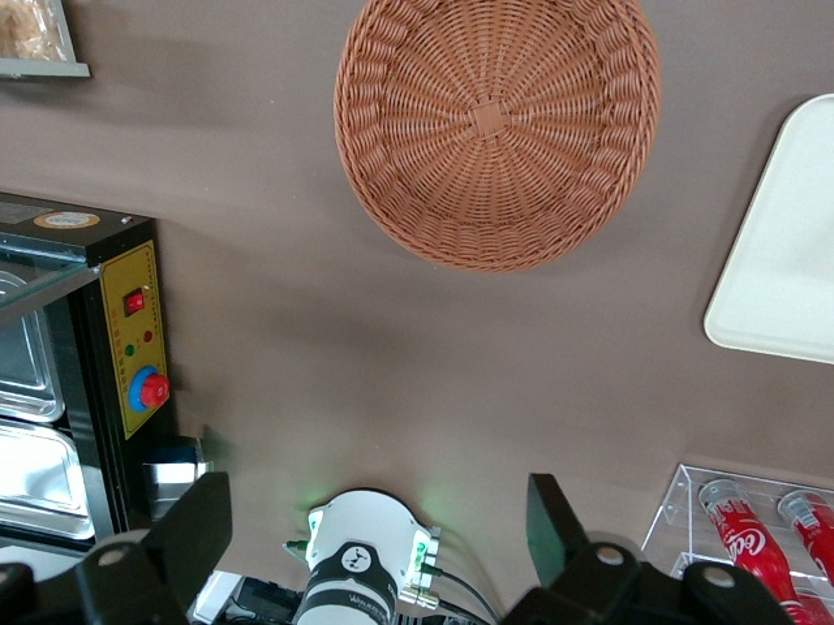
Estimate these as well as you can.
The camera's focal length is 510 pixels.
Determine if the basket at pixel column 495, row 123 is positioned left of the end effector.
No.
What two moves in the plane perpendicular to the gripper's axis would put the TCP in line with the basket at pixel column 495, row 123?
The gripper should go 3.5 inches to the right and 7.5 inches up.
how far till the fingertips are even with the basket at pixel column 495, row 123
Still 15.0 inches.
